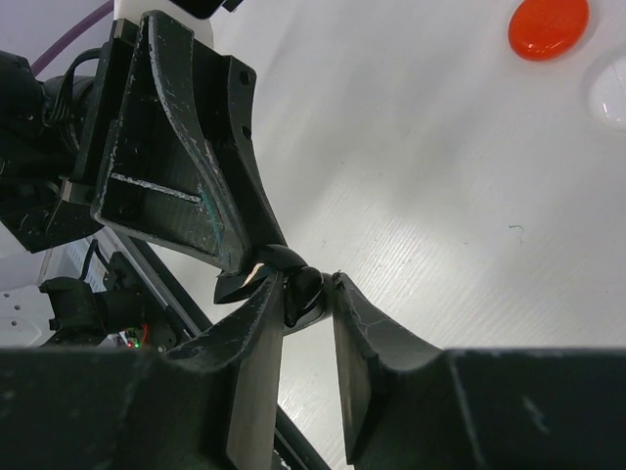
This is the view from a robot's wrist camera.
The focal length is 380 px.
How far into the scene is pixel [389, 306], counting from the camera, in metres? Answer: 0.357 m
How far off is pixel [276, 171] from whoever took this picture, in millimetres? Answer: 431 mm
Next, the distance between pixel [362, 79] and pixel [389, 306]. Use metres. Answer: 0.219 m
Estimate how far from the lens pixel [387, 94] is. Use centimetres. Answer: 35.4 cm
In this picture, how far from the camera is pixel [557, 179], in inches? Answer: 11.0 in
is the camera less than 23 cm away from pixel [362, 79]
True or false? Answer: false
